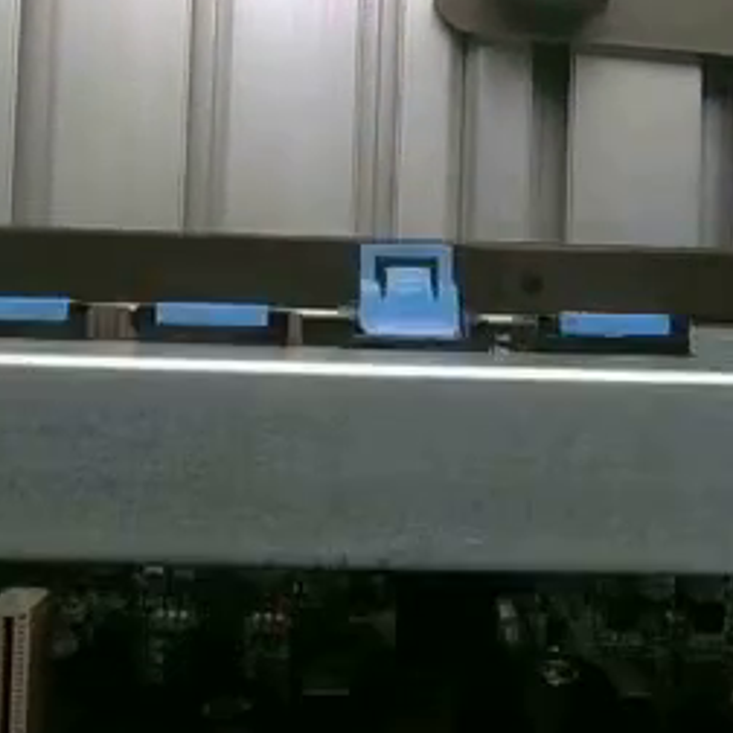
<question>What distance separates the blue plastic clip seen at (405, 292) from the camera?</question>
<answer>about 13.0 cm</answer>
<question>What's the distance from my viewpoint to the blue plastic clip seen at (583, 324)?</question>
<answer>about 11.6 cm</answer>
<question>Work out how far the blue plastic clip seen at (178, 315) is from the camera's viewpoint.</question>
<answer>about 11.6 cm</answer>
